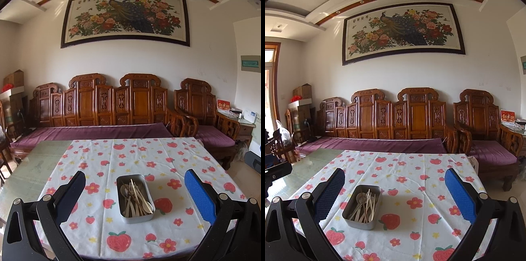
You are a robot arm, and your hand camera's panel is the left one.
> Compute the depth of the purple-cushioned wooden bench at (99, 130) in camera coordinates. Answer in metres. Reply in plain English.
Estimated at 1.38 metres.
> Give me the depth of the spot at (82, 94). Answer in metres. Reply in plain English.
Maybe 1.50 metres.
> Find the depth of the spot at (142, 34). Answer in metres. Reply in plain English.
1.25 metres from the camera.
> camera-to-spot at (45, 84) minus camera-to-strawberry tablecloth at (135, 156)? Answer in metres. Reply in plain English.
Around 0.69 metres deeper.
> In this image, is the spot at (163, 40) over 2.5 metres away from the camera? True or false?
False.
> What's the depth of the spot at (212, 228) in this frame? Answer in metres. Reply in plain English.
Looks like 0.04 metres.
